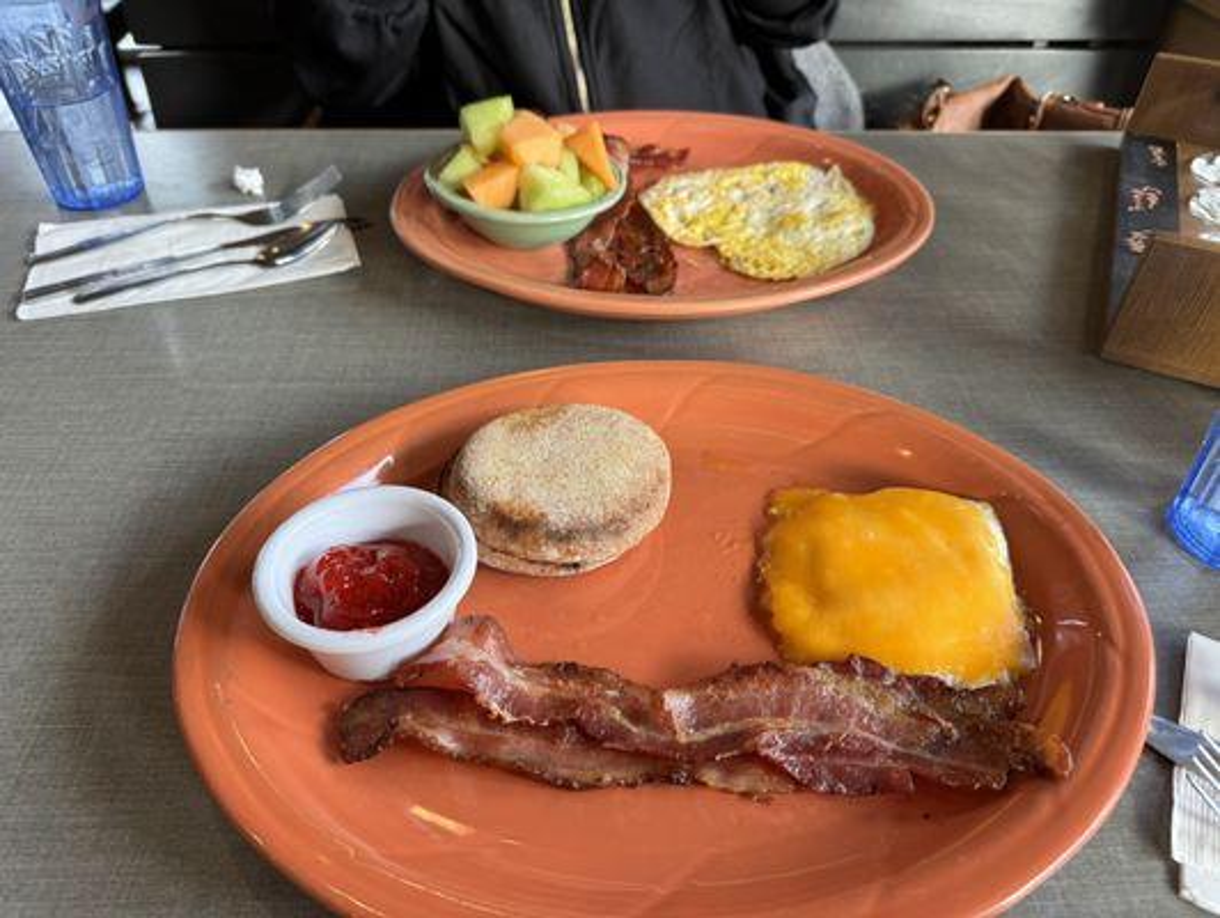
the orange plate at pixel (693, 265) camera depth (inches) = 29.3
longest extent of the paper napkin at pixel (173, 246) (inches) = 7.4
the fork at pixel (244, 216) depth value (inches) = 30.2
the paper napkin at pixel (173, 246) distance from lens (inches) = 29.2
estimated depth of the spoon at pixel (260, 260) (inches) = 28.9
